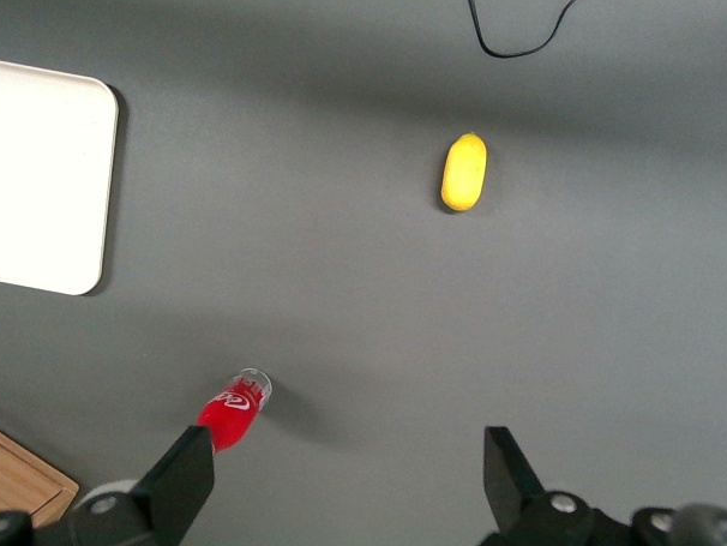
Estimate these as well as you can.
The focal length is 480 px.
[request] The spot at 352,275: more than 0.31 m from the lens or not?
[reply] yes
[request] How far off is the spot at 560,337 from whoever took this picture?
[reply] roughly 0.58 m
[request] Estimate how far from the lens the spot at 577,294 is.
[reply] roughly 0.57 m
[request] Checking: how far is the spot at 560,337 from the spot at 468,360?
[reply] roughly 0.12 m
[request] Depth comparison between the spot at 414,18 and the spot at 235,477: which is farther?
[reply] the spot at 235,477
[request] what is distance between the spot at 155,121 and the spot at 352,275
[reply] roughly 0.29 m
